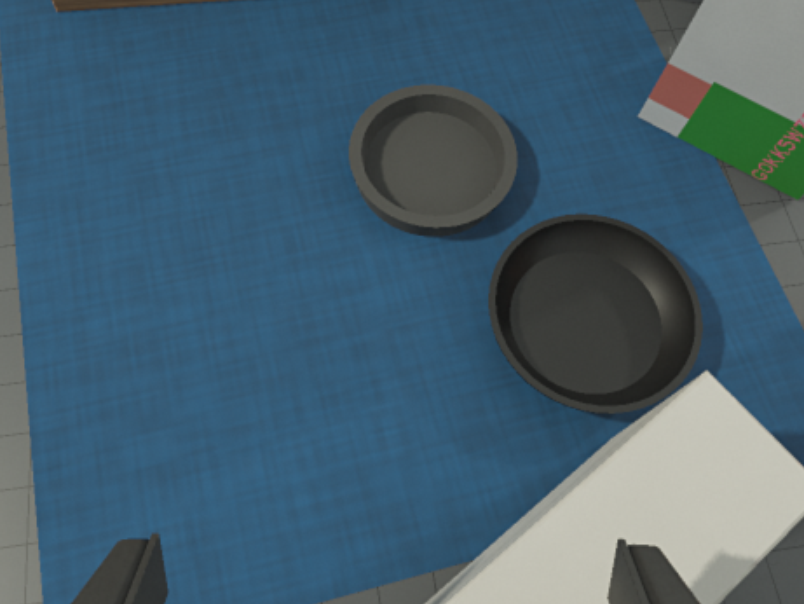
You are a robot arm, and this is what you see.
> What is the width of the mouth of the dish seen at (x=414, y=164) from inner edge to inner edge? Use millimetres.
43
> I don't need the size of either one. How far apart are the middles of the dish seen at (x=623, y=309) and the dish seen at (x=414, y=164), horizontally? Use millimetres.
66
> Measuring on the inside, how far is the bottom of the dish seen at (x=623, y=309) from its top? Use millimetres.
9
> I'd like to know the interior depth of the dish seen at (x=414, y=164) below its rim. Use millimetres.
7
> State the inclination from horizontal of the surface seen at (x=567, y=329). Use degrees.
0
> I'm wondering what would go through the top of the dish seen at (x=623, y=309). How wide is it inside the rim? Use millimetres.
54
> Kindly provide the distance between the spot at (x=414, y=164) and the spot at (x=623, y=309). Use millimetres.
75
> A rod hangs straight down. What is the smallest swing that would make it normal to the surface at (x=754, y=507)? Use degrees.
0
